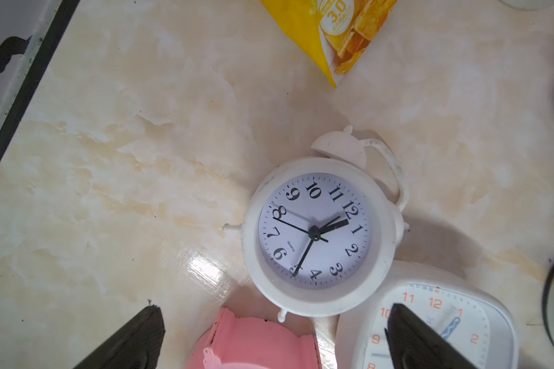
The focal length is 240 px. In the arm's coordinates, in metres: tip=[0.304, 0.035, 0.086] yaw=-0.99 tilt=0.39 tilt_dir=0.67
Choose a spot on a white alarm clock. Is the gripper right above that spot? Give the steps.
White alarm clock: at (322, 226)
Where the gripper would land: (273, 274)
Offset right in the image ≈ 0.029 m
Offset up in the image ≈ 0.025 m
Image right, in the arm's axes = (cos(yaw), sin(yaw)) = (cos(-0.99), sin(-0.99)) = (0.549, -0.836)
Image up, in the arm's axes = (-sin(yaw), cos(yaw)) = (0.836, 0.549)
Move = offset right * image right + offset up * image up = 0.029 * (0.549, -0.836) + 0.025 * (0.836, 0.549) = (0.037, -0.011) m
Goal = tip + move = (0.304, 0.035) + (0.037, -0.011) = (0.341, 0.024) m
Length of the move = sqrt(0.037^2 + (-0.011)^2) = 0.039 m
Lined up (within 0.02 m)? 0.039 >= 0.02, so no
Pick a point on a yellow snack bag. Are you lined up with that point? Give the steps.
Yellow snack bag: at (332, 18)
Where the gripper would land: (273, 274)
Offset right in the image ≈ 0.033 m
Offset up in the image ≈ 0.135 m
Image right, in the arm's axes = (cos(yaw), sin(yaw)) = (cos(-0.99), sin(-0.99)) = (0.549, -0.836)
Image up, in the arm's axes = (-sin(yaw), cos(yaw)) = (0.836, 0.549)
Move = offset right * image right + offset up * image up = 0.033 * (0.549, -0.836) + 0.135 * (0.836, 0.549) = (0.131, 0.047) m
Goal = tip + move = (0.304, 0.035) + (0.131, 0.047) = (0.435, 0.082) m
Length of the move = sqrt(0.131^2 + 0.047^2) = 0.139 m
Lined up (within 0.02 m)? 0.139 >= 0.02, so no
